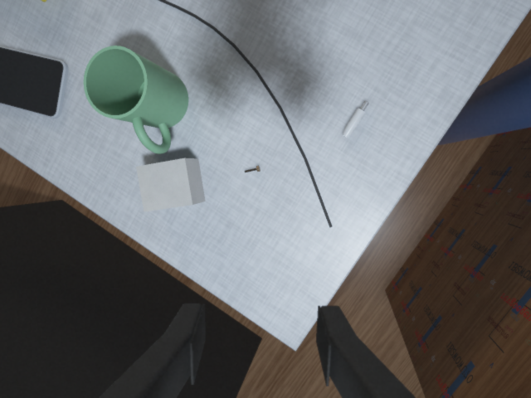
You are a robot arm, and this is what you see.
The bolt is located 12.0 inches from the end effector's fingertips.
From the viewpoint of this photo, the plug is 15.5 inches away.
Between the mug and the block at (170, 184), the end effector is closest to the block.
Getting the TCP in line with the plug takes 4.0 inches right and 2.7 inches up.
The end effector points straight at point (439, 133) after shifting 7.5 inches right and 2.2 inches up.
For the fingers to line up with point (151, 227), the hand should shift 5.7 inches left.
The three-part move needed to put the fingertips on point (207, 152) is 2.7 inches left, 1.2 inches up and 12.7 inches forward.
